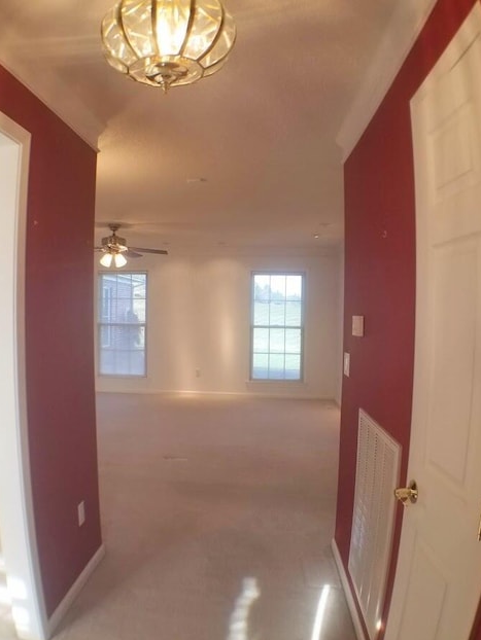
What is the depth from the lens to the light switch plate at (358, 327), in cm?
181.0
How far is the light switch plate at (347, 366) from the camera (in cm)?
211.5
